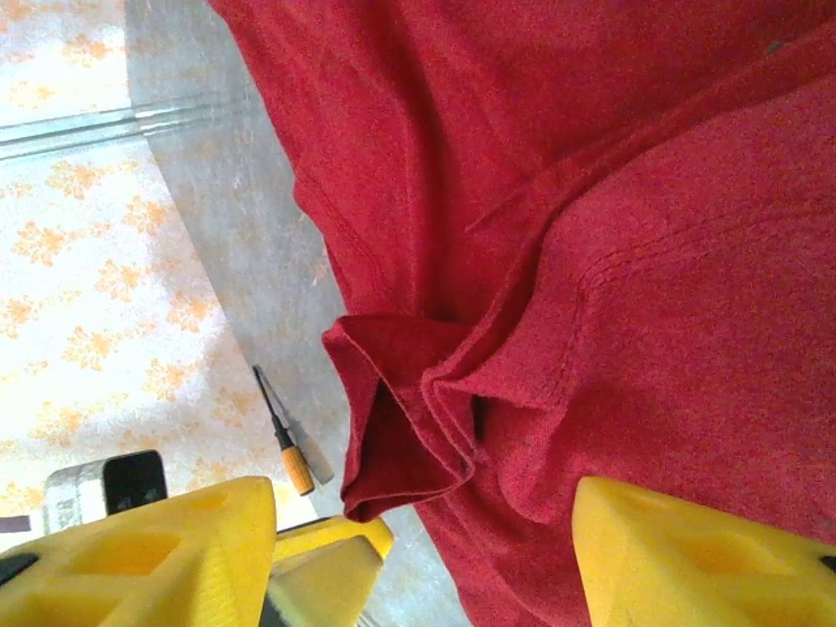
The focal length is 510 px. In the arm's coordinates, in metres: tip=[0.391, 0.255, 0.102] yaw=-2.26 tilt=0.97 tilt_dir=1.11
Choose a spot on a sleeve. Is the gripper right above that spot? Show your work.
Sleeve: pixel (392, 438)
Spot straight below the gripper: (644, 361)
Gap right in the image ~ -0.076 m
Gap up in the image ~ -0.084 m
Image right, in the arm's axes = (cos(yaw), sin(yaw)) = (cos(-2.26), sin(-2.26)) = (-0.636, -0.772)
Image up, in the arm's axes = (-sin(yaw), cos(yaw)) = (0.772, -0.636)
Move = gap right * image right + gap up * image up = -0.076 * (-0.636, -0.772) + (-0.084) * (0.772, -0.636) = (-0.017, 0.112) m
Goal = tip + move = (0.391, 0.255) + (-0.017, 0.112) = (0.374, 0.367) m
Distance to move = sqrt((-0.017)**2 + 0.112**2) = 0.113 m
Lined up (within 0.02 m)? 0.113 >= 0.02, so no
